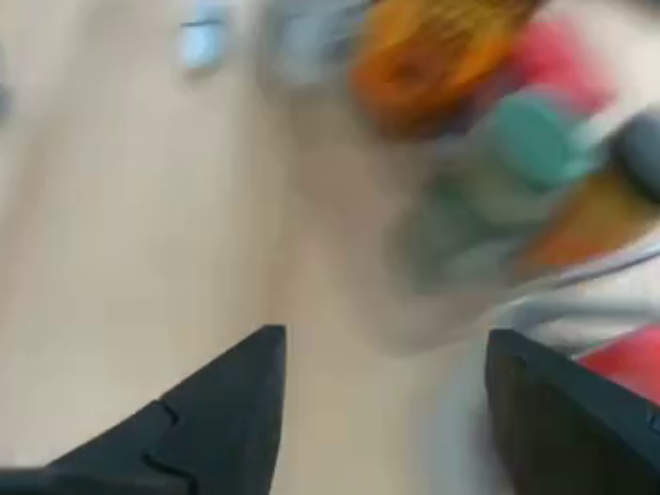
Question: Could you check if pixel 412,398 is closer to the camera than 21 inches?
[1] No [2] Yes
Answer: 2

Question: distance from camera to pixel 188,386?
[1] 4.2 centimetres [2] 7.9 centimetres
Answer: 2

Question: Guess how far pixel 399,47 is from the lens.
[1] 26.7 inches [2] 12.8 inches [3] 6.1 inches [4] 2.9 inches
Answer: 2

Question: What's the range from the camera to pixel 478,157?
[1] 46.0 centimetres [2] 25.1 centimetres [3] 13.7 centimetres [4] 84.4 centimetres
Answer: 2

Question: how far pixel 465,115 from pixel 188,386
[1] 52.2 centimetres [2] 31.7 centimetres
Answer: 2

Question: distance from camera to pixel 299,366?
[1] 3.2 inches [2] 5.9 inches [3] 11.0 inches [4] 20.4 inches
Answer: 3

